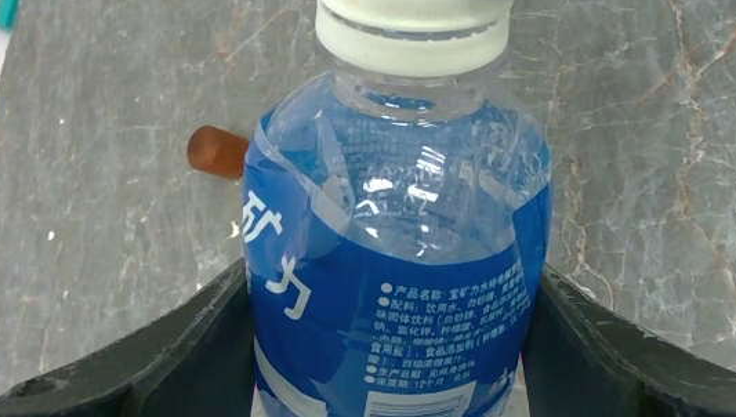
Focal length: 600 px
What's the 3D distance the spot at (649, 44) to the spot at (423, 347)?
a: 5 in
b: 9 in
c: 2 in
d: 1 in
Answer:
b
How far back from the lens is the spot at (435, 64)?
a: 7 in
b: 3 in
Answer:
b
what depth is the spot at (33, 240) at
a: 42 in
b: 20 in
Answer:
b
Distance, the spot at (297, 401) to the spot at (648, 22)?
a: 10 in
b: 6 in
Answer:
a
